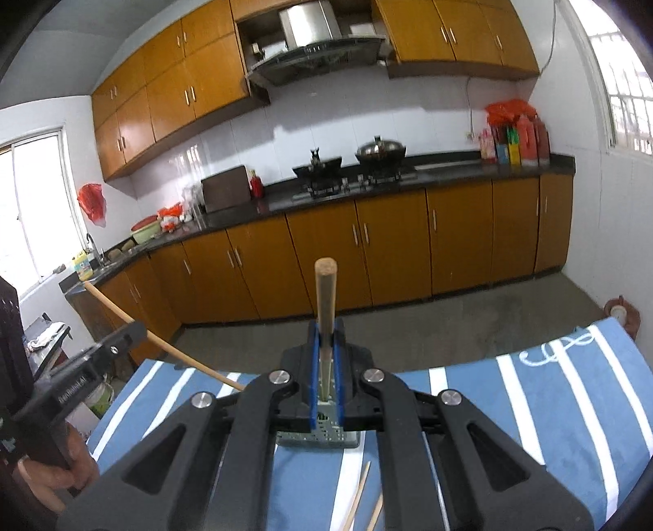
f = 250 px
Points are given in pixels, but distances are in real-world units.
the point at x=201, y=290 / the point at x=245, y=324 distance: 0.41m
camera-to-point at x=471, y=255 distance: 1.31m
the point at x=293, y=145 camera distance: 1.67m
